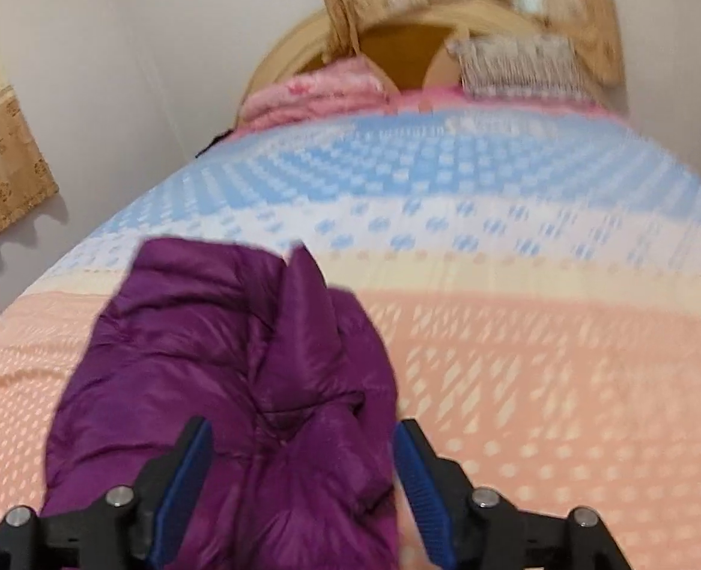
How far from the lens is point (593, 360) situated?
23.9 centimetres

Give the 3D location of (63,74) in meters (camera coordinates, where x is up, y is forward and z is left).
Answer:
(1.160, 1.219, 1.381)

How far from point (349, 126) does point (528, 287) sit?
35.05 inches

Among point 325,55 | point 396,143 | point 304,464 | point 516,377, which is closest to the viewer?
point 304,464

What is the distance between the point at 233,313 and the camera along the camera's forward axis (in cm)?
22.0

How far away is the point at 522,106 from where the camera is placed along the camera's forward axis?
1.080m

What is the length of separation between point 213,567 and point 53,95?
2.065m

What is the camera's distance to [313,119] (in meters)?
1.289

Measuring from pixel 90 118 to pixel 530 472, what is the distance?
2181 mm

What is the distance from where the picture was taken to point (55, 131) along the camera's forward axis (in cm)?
125.3

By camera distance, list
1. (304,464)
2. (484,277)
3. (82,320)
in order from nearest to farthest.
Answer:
(304,464) → (484,277) → (82,320)

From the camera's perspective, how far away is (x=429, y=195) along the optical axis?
52.2 centimetres

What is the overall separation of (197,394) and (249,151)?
1.038 metres

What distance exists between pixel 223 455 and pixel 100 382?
3.89 inches

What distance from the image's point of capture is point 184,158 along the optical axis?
2176 mm

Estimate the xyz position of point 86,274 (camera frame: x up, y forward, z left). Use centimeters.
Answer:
(3.4, 56.0, 48.7)

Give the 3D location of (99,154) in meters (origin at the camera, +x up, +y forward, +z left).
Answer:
(0.752, 1.541, 1.291)

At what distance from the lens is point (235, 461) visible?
0.145m

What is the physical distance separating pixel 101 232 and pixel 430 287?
0.806 meters

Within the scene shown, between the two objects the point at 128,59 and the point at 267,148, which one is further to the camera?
the point at 128,59

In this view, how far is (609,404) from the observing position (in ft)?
0.667

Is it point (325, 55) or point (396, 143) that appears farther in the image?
point (325, 55)

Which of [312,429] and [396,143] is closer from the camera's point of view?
[312,429]
